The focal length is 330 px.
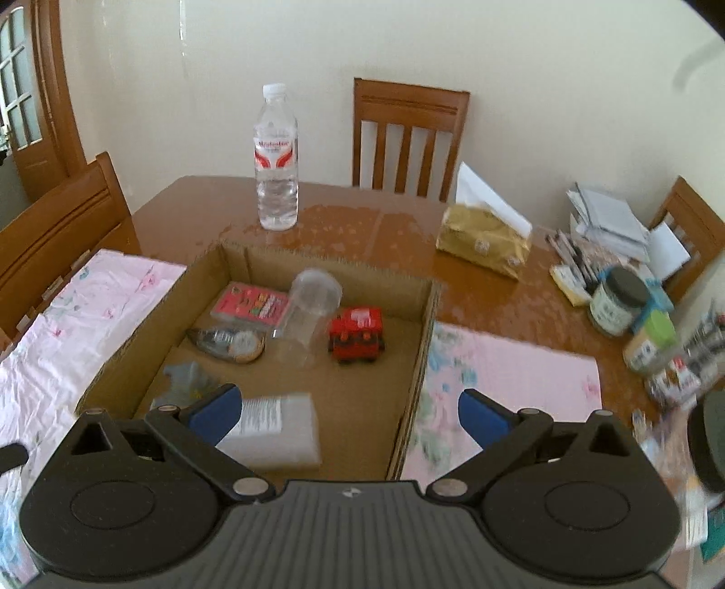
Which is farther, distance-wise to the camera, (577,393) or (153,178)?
(153,178)

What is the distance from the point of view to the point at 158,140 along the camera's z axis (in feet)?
4.233

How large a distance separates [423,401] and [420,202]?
39.4 centimetres

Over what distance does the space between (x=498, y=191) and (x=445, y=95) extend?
0.422 m

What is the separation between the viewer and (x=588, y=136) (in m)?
0.860

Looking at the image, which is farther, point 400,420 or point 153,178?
point 153,178

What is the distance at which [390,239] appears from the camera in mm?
493

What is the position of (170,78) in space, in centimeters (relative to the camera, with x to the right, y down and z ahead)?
(-78.3, -101.2, 104.9)

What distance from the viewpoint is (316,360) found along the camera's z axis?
32.6 cm

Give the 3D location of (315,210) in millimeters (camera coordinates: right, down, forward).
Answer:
(-59, -168, 546)

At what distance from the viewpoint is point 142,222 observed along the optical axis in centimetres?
53.2

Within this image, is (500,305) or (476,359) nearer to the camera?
(476,359)

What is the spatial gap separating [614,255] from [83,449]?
0.731m

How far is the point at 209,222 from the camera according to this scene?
52.3 cm

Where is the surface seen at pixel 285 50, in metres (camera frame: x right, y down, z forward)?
(-0.235, -0.934, 0.931)

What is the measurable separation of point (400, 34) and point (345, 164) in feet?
1.827

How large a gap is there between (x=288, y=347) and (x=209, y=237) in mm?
291

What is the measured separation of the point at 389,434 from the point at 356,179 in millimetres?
1076

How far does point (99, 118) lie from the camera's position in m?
1.225

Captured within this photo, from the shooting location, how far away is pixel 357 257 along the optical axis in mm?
462

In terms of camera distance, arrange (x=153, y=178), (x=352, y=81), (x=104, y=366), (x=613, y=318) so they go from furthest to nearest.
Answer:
(x=153, y=178), (x=352, y=81), (x=613, y=318), (x=104, y=366)

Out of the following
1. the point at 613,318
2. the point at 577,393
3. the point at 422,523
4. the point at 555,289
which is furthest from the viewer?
the point at 555,289

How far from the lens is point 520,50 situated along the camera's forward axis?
2.419ft
